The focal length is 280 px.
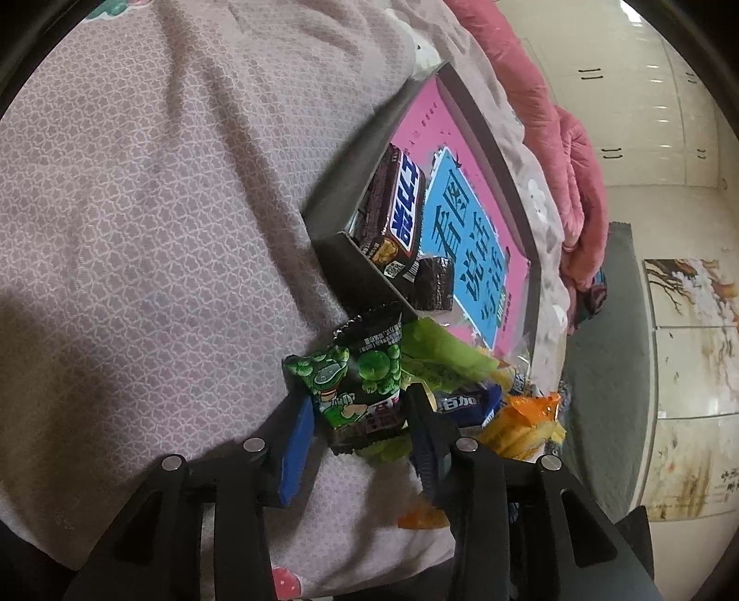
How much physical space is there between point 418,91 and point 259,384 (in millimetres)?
178

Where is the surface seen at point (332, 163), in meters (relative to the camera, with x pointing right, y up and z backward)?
(-0.014, 0.070, -0.117)

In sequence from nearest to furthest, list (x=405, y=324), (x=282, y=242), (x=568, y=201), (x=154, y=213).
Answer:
(x=154, y=213) → (x=282, y=242) → (x=405, y=324) → (x=568, y=201)

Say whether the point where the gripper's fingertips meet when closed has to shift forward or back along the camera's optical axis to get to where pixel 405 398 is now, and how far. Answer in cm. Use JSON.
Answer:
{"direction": "back", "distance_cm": 2.1}

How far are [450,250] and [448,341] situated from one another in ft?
0.328

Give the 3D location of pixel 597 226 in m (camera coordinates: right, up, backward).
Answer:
(0.845, 0.325, -0.734)

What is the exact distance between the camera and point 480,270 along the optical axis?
0.778ft

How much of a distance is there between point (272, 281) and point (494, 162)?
0.882 feet

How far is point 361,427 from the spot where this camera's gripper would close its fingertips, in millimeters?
23

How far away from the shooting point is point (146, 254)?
6.1cm

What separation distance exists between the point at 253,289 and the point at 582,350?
166.3cm

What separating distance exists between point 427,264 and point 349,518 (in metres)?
0.146

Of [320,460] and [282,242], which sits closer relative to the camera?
[282,242]

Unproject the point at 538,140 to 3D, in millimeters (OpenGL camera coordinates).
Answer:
(438, 443, -515)

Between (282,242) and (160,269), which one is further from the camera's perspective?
(282,242)

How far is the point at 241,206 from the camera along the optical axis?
8.2 centimetres

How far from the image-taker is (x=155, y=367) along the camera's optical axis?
6.7 cm

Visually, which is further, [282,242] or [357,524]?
[357,524]

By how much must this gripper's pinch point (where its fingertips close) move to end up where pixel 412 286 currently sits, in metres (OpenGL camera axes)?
(0.025, 0.050, -0.013)

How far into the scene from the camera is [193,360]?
0.076 metres

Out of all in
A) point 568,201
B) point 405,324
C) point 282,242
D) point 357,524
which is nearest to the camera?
point 282,242

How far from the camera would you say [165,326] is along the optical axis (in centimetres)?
6.8

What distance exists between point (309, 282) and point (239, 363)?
38mm

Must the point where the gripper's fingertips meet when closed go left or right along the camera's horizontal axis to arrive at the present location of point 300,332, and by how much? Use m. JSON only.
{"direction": "left", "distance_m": 0.024}

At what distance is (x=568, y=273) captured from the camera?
103.8 cm

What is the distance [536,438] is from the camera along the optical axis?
0.104m

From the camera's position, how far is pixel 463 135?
223 millimetres
